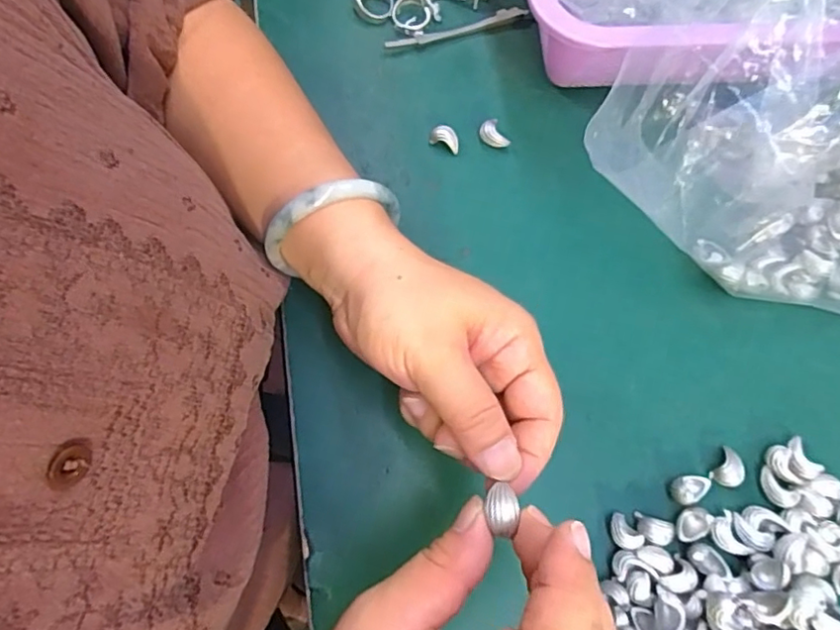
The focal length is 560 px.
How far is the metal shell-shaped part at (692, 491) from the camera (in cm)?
28.4
